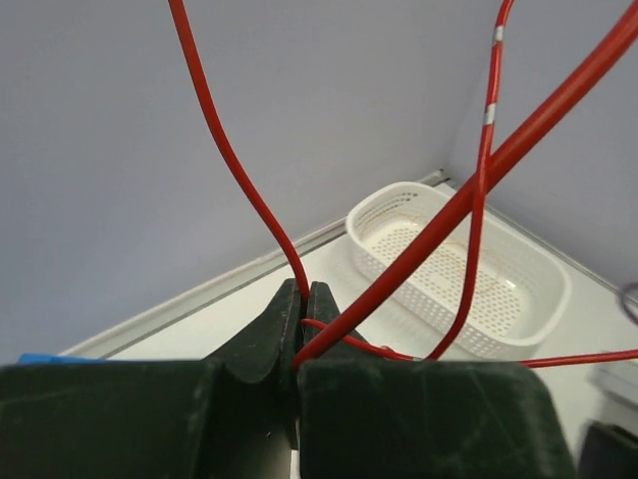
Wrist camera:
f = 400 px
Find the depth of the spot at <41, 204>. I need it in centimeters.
The spot at <41, 204> sits about 40.8 centimeters away.
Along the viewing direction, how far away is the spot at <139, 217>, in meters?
0.496 meters, roughly.
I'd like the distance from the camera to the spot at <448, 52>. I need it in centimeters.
Depth: 71.3 centimeters.
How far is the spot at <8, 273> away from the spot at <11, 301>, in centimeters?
Around 4.1 centimeters.
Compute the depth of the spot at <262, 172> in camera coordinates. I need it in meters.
The depth is 0.590 meters.
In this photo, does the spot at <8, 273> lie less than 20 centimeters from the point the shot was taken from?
No.
